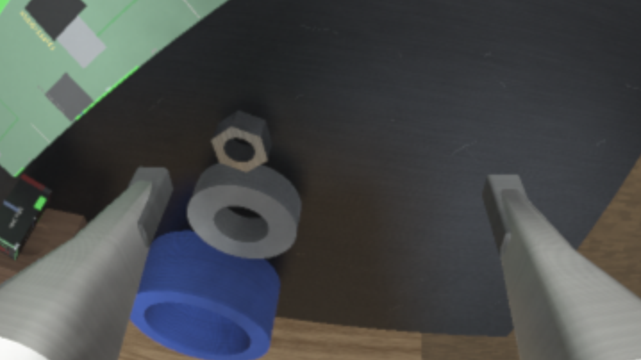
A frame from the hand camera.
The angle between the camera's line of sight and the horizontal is 45°.
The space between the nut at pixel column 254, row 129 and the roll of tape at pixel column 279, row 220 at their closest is 6 millimetres.
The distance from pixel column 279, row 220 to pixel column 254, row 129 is 56 millimetres.
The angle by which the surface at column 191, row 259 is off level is 90°.
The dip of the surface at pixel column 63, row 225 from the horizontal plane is 90°.
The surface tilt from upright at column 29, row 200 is 0°.
